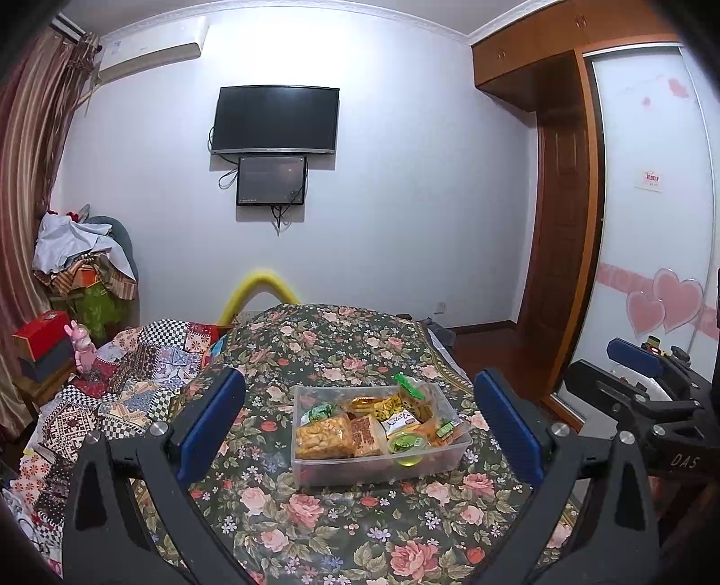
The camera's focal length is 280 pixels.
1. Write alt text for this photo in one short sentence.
A clear plastic bin of packaged snacks sits on a floral cover in a bedroom, between two gripper jaws.
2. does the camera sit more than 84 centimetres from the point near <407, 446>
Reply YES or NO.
NO
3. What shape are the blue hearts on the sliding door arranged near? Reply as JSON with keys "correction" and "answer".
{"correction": "The hearts are pink, not blue.", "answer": "They are on a pink horizontal band."}
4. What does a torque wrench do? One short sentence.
It tightens a bolt or nut to a set amount of torque.
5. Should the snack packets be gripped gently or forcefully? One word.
Gently
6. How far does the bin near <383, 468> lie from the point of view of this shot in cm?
Approx. 31.9 centimetres
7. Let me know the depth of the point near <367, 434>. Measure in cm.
Approx. 34.2 centimetres
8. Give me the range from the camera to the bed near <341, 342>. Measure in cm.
Approx. 81.7 centimetres
